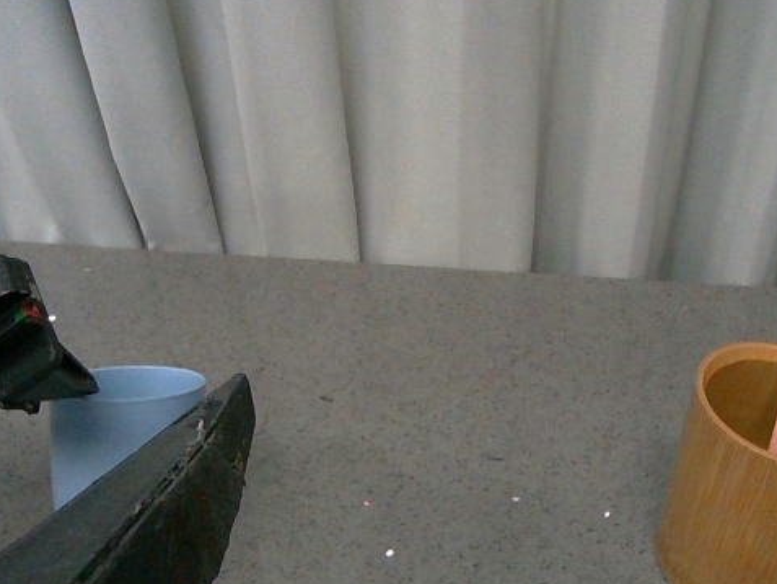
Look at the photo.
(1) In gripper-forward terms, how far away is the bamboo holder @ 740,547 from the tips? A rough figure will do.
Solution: Approx. 12cm
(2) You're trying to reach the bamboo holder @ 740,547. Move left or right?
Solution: Right
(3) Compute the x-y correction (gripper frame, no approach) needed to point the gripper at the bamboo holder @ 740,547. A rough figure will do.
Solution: Right: 13cm, down: 21cm
